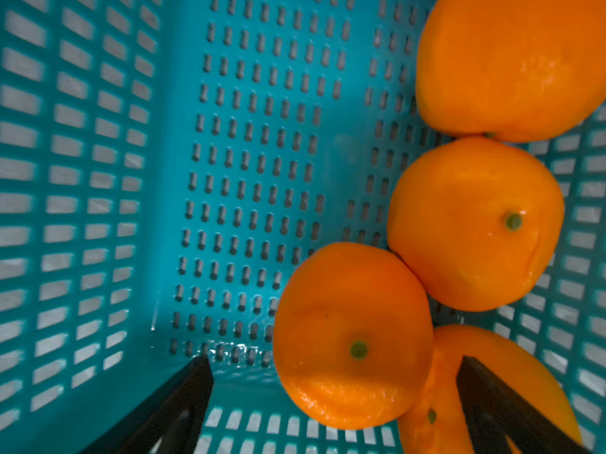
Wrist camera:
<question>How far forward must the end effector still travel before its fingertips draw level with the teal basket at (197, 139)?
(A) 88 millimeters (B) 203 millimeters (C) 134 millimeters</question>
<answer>(A) 88 millimeters</answer>
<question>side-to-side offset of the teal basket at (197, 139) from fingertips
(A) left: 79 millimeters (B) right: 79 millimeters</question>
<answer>(A) left: 79 millimeters</answer>
